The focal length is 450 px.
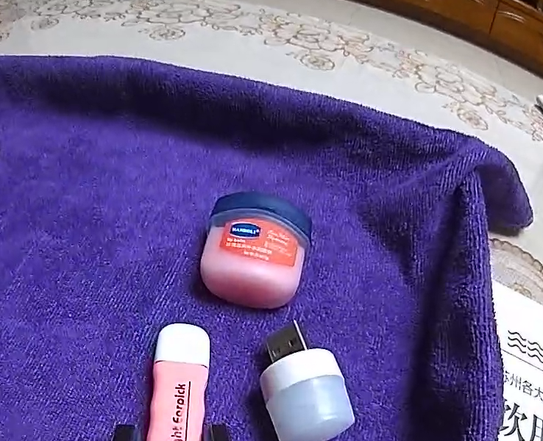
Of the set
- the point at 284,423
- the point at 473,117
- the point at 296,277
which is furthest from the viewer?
the point at 473,117

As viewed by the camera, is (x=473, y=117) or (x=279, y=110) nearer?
(x=279, y=110)

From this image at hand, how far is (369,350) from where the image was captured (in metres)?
0.146

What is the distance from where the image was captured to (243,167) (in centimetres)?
20.0

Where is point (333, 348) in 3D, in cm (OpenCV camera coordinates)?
(2.1, 4.1, 14.5)

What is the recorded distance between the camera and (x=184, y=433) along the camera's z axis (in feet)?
0.349

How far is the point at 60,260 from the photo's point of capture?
0.153 metres

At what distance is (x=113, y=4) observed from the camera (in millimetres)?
365

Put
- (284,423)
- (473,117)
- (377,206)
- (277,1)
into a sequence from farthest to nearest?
(277,1)
(473,117)
(377,206)
(284,423)

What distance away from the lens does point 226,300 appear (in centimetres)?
14.8

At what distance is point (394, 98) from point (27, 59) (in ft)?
0.714

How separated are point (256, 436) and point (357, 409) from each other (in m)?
0.034

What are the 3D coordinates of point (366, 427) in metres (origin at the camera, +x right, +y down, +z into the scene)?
(0.031, 0.061, 0.127)

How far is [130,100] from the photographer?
0.672 feet

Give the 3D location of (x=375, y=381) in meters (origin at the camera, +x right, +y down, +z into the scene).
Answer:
(0.035, 0.050, 0.139)

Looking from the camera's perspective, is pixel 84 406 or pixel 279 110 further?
pixel 279 110

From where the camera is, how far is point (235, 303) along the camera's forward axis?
15.0 cm

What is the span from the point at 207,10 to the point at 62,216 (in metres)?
0.264

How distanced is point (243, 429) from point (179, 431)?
22 millimetres

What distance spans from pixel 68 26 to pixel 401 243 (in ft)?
1.020

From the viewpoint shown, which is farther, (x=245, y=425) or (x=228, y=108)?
(x=228, y=108)

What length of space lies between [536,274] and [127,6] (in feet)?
1.200

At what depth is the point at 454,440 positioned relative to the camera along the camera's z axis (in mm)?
104
